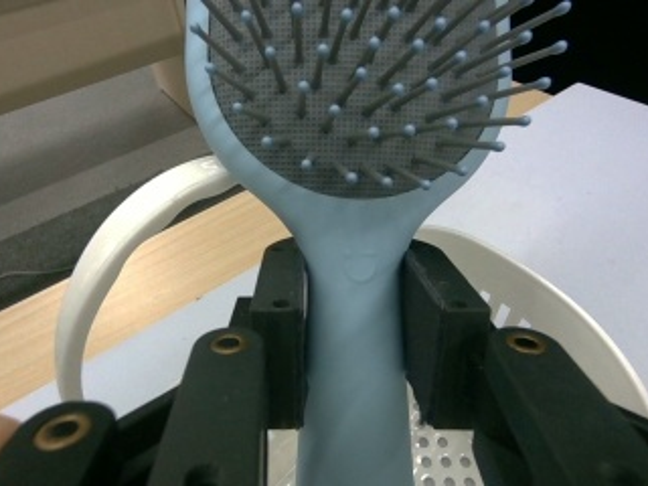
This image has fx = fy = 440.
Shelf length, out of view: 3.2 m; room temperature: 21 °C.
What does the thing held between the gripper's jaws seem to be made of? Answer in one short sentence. Its body seems to be made of smooth plastic.
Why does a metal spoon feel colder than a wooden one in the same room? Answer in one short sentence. Metal conducts heat away from your hand faster than wood does.
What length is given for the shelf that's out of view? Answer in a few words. 3.2 m
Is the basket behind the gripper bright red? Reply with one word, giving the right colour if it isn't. White
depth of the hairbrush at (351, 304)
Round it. I'd estimate 0.09 m.
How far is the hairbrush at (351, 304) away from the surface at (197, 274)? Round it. I get 0.25 m.
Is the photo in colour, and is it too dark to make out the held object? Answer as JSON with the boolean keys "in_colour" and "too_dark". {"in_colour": true, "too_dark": false}
